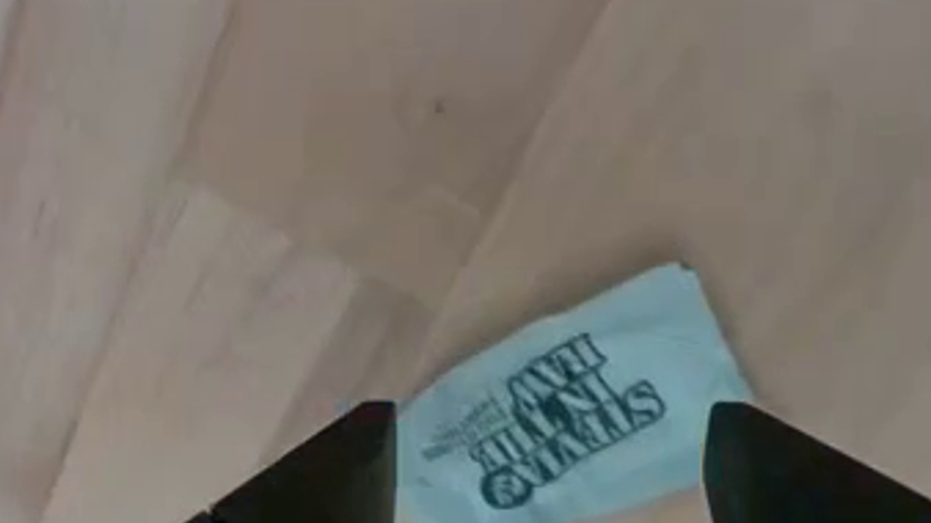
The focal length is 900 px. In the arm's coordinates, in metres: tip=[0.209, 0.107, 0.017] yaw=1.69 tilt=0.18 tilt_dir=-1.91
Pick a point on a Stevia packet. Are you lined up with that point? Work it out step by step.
Stevia packet: pixel (571, 422)
Spot straight below the gripper: (541, 360)
Gap right in the image ≈ 0.005 m
Gap up in the image ≈ -0.011 m
Image right, in the arm's axes = (cos(yaw), sin(yaw)) = (cos(1.69), sin(1.69)) = (-0.119, 0.993)
Image up, in the arm's axes = (-sin(yaw), cos(yaw)) = (-0.993, -0.119)
Move = gap right · image right + gap up · image up = 0.005 · (-0.119, 0.993) + (-0.011) · (-0.993, -0.119) = (0.010, 0.006) m
Goal = tip + move = (0.209, 0.107) + (0.010, 0.006) = (0.219, 0.113) m
Length of the move = √(0.010² + 0.006²) = 0.012 m
Lined up (within 0.02 m)? 0.012 < 0.02, so yes
